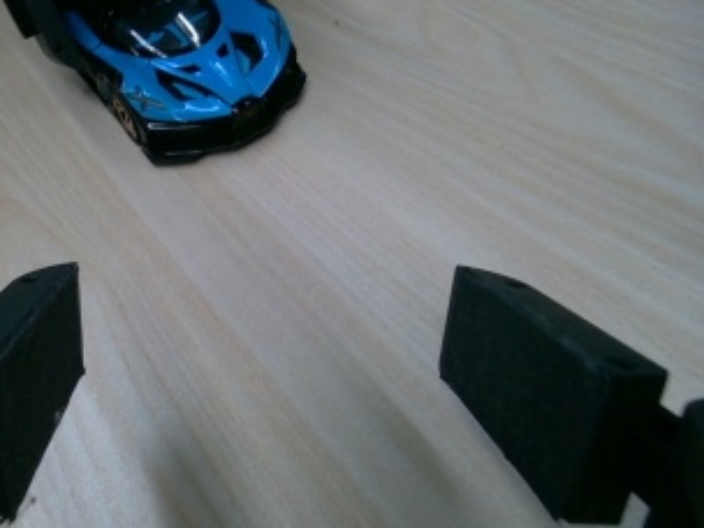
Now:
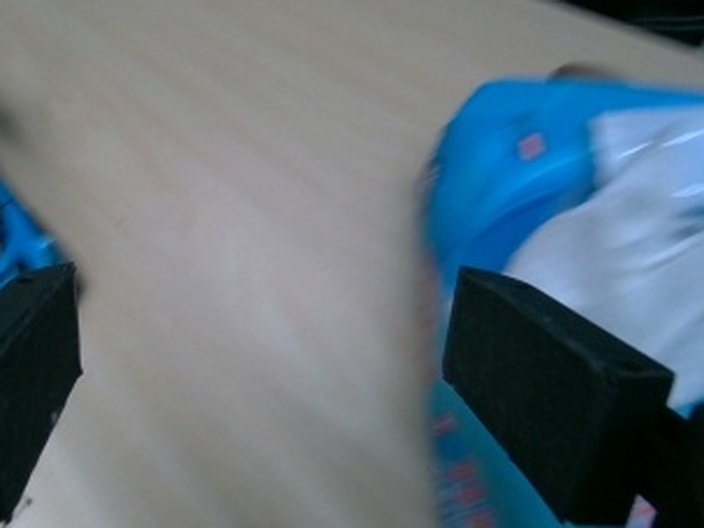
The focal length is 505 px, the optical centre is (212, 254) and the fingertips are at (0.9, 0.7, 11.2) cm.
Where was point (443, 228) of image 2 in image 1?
out of view
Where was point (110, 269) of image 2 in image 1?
[329, 70]
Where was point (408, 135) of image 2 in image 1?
out of view
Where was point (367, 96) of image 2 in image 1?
out of view
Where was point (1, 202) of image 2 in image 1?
out of view
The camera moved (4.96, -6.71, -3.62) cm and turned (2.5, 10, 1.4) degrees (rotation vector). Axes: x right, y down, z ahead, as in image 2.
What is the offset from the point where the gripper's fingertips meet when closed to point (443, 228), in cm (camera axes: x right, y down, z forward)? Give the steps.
In image 1: out of view, so can't triangulate
Depth by eye: about 19.7 cm
Right of the camera = (x - centre x) * depth / focal length = (443 - 212) * 19.7 / 505 = 9.0 cm
Down from the camera = (y - centre y) * depth / focal length = (228 - 254) * 19.7 / 505 = -1.0 cm
From the fingertips = (right, down, depth) - fingertips = (9.0, -1.0, 19.7) - (0.9, 0.7, 11.2) = (8.1, -1.7, 8.5) cm
If I closed now, would that point be between the fingertips? no
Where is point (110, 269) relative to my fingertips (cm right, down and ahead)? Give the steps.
In image 1: (329, 70)
Lens distortion: small
Corrected for the turn = (329, 70) rotated by (-2.5, -10, -1.4) degrees = (234, 97)
Shift in y = 97 - 269 = -172 px
Pixels from centre = 97 - 254 = -157 px
Depth = (focal length * move down - pixels from centre * move ahead) / shift = (505 * (-6.71) - (-157) * (-3.62)) / (-172) = (-3388.55 - 568.34) / (-172) = -3956.89 / (-172) = 23.0 cm
Right of the camera = (x - centre x) * depth / focal length = (110 - 212) * 23.0 / 505 = -4.6 cm
Down from the camera = (y - centre y) * depth / focal length = (269 - 254) * 23.0 / 505 = 0.7 cm
From the fingertips = (right, down, depth) - fingertips = (-4.6, 0.7, 23.0) - (0.9, 0.7, 11.2) = (-5.5, 0.0, 11.8) cm
If I closed now, would that point be between the fingertips? no
